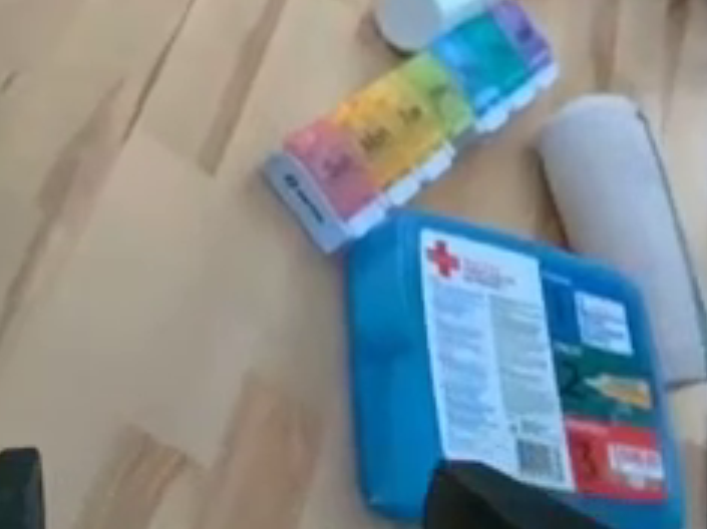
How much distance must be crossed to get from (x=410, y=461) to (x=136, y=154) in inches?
6.65

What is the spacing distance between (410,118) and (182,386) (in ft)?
0.607

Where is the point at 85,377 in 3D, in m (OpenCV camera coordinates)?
(-0.100, 0.042, 0.353)

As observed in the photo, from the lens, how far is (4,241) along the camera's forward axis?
1.156 feet

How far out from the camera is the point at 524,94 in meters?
0.556

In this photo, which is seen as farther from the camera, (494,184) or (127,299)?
(494,184)

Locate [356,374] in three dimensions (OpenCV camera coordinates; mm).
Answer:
(0, 48, 429)

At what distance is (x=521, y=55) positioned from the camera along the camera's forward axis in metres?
0.564

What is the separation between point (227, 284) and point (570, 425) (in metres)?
0.157

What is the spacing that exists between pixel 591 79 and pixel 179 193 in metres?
0.340

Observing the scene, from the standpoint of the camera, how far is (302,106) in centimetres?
48.3

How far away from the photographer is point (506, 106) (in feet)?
1.777

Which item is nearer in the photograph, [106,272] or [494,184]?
[106,272]

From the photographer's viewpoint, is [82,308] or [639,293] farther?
[639,293]

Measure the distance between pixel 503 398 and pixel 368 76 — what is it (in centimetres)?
19.2

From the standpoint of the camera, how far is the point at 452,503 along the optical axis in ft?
0.329

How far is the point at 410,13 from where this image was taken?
1.733ft

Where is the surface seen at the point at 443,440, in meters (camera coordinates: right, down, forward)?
(0.033, 0.069, 0.391)

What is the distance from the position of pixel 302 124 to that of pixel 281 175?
0.044m

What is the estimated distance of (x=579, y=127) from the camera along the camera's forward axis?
1.827 feet

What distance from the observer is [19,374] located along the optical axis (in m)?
0.337
